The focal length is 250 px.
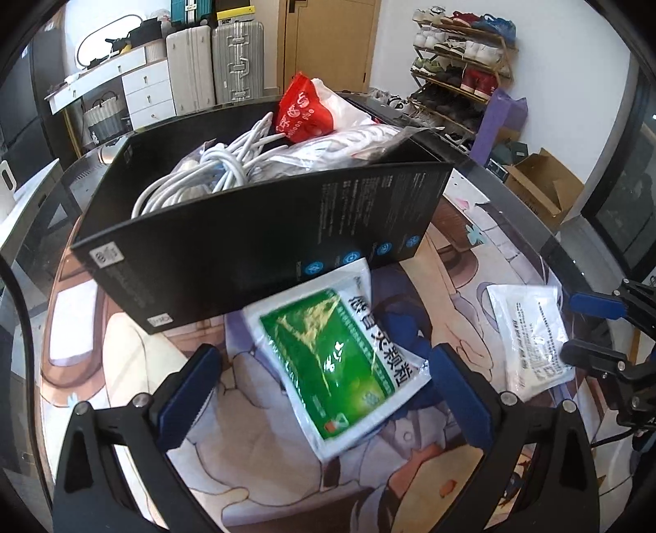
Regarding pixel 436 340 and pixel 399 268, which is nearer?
pixel 436 340

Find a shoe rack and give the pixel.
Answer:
[459, 74]

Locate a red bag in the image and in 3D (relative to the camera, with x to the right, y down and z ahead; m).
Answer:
(304, 111), at (-0.014, -0.098, 0.130)

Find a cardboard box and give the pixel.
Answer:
[541, 185]

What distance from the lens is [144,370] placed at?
0.334ft

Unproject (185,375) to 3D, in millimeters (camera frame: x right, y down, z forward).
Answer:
(-53, 39, 78)

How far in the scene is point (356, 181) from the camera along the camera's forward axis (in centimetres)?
9.5

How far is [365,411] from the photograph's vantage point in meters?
0.093

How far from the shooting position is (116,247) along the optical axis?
6.8cm

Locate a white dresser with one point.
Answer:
[140,94]

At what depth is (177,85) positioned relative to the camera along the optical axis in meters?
1.089

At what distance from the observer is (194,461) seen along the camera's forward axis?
3.13 inches

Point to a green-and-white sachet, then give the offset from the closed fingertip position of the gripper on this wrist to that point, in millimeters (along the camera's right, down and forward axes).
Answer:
[336, 361], offset (4, 4, -26)

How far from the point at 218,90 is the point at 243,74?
20.7 centimetres

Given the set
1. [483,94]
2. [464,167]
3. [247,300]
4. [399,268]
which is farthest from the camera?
[483,94]

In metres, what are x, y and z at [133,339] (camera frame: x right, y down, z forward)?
(-0.112, 0.039, 0.111)

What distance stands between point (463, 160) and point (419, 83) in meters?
1.707

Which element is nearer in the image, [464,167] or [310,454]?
[310,454]

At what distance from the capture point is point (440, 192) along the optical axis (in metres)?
0.121

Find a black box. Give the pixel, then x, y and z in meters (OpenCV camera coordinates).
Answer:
(263, 230), at (-0.025, -0.016, 0.095)

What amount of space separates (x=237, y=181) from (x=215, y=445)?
0.128 meters

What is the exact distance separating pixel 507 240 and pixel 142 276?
0.885 feet

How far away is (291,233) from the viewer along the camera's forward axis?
0.102 meters
